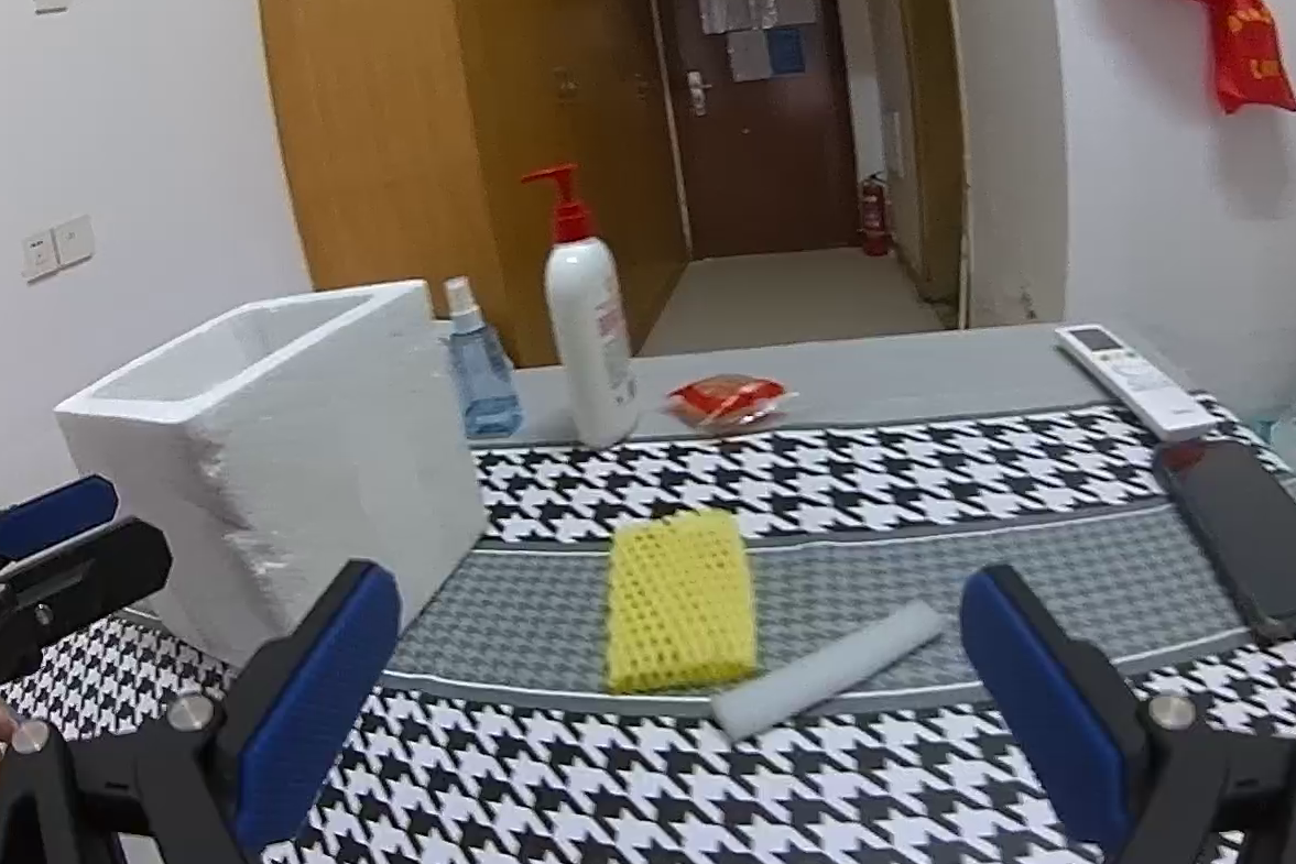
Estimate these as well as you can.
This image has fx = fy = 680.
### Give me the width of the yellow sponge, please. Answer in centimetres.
Somewhere near 6.8 centimetres.

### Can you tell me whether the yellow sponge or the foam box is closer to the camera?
Should be the foam box.

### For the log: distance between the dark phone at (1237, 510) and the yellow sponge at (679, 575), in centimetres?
~31.2 centimetres

